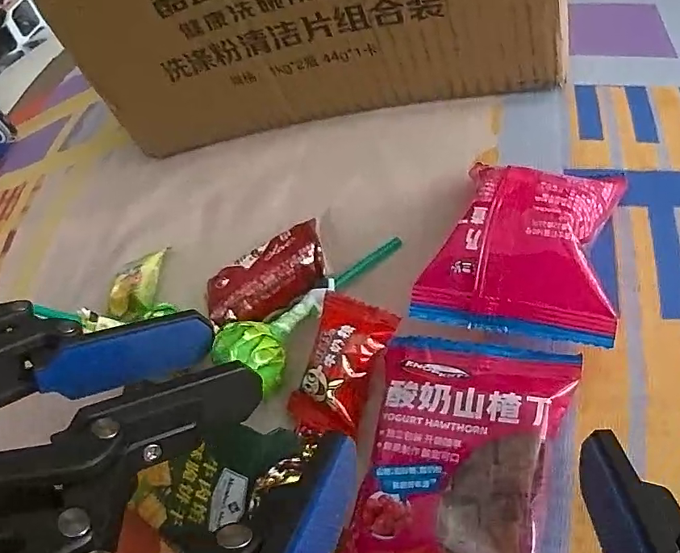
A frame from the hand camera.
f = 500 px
Prompt: quick check: pixel (546, 141) or pixel (474, 469) closer to cam?
Response: Pixel (474, 469)

Prompt: How far away does pixel (102, 442) sit from the point where this was shot?
Response: Around 98 mm

Prompt: i need the depth for pixel (188, 408)
Response: Around 121 mm

Prompt: How far do you reckon pixel (474, 469) is from pixel (586, 313)?
Response: Around 51 mm

Prompt: how far pixel (102, 442) from pixel (188, 408)
Response: Around 27 mm

